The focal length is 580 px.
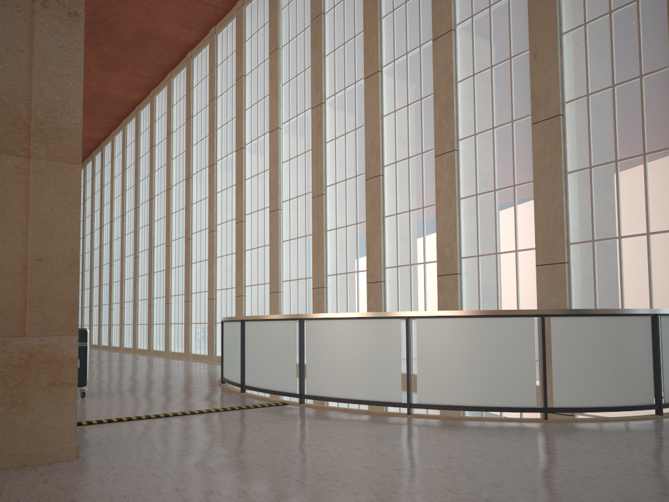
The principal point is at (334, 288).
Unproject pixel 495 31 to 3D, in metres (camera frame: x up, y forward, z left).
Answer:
(6.87, 15.44, -4.30)

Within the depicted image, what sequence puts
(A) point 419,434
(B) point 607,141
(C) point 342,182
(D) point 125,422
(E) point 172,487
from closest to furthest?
1. (E) point 172,487
2. (A) point 419,434
3. (D) point 125,422
4. (B) point 607,141
5. (C) point 342,182

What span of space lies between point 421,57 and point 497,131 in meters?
4.13

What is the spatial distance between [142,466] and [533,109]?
12289 millimetres

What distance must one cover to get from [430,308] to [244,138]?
14654mm

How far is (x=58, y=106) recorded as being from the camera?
6.92 meters

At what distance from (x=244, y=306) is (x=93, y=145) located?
31755 mm

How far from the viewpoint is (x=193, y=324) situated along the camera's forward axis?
105 ft

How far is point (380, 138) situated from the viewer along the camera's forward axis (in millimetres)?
19056

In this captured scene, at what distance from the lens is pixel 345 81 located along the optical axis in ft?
68.6

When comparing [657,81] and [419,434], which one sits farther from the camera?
[657,81]

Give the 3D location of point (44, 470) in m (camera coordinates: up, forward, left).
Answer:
(-1.97, 6.27, 3.15)

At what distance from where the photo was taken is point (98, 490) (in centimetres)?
550

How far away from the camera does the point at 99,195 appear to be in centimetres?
5030

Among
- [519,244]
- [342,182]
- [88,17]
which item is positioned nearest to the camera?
[519,244]

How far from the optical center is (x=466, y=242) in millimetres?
16069

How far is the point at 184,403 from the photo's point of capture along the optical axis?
11623 millimetres

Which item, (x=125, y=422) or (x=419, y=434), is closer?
(x=419, y=434)

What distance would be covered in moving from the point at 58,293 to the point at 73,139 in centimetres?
188

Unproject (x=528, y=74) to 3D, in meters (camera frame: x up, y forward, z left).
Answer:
(5.39, 14.55, -4.88)

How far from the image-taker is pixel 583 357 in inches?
364

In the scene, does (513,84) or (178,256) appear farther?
(178,256)

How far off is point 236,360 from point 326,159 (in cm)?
1061
